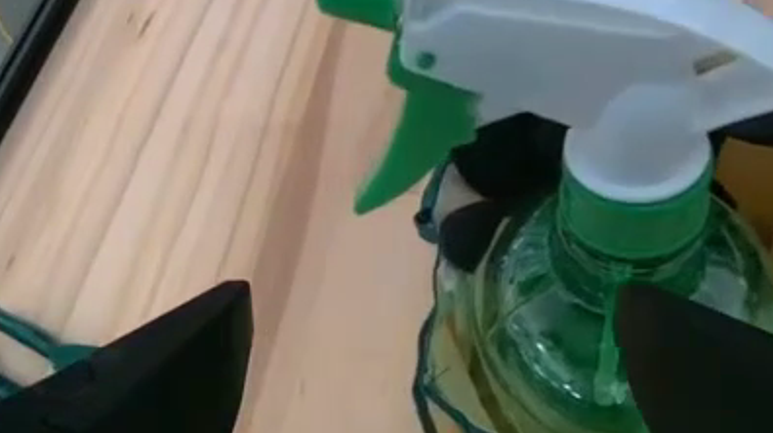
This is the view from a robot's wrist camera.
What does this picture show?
It shows a green spray bottle on a wooden surface, seen between two black gripper fingers.
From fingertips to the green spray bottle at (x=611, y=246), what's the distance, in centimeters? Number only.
6.8
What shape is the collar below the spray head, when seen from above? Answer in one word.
Round
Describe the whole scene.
A clear green spray bottle with a white and green trigger head stands at the right, on a light wooden surface with visible grain. Something clear with a dark green edge is next to the bottle, and there are black objects behind it. Two dark gripper fingers reach in from the lower corners, and a piece of green cord or tubing lies at the lower left.
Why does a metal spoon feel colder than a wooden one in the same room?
Metal conducts heat away from your hand faster than wood does.
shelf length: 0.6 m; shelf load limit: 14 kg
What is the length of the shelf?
0.6 m
